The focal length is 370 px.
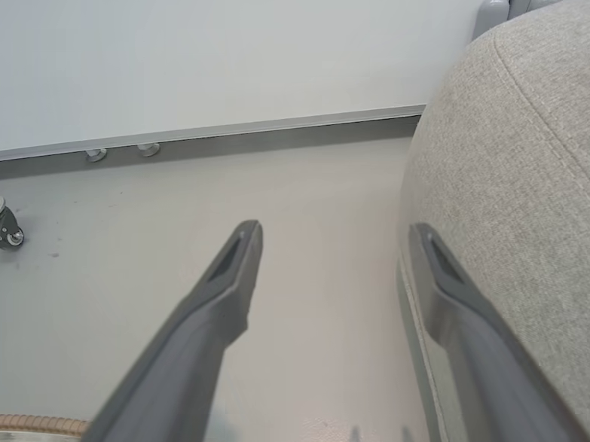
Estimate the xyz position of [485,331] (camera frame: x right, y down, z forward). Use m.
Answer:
(0.037, 0.022, 0.070)

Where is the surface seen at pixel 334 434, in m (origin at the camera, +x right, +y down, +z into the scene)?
(0.041, 0.217, 0.384)

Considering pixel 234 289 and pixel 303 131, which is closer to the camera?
pixel 234 289

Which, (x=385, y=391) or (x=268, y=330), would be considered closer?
(x=385, y=391)

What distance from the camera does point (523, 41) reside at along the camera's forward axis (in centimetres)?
20.0

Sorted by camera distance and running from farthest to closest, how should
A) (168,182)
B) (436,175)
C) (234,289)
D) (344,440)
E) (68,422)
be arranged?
1. (168,182)
2. (344,440)
3. (68,422)
4. (436,175)
5. (234,289)

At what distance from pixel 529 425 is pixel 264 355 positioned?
0.42 m

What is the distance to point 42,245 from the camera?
600mm

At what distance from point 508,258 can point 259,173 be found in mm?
500

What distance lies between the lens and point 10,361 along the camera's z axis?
0.49 metres

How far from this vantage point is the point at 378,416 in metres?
0.39

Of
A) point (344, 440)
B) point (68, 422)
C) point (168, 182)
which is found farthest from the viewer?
point (168, 182)

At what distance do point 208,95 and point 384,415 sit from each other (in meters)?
0.47

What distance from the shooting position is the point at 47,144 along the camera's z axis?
62.1 cm

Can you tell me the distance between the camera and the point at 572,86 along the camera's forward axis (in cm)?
16.3

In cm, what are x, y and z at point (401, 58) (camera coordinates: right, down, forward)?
(15.0, -22.8, 49.8)

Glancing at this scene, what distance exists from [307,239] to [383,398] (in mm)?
225

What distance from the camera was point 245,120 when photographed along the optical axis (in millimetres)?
582

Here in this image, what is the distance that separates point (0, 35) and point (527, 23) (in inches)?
23.45

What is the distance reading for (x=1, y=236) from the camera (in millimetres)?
565

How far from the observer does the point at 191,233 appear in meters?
0.57

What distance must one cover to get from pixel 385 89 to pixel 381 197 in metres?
0.16
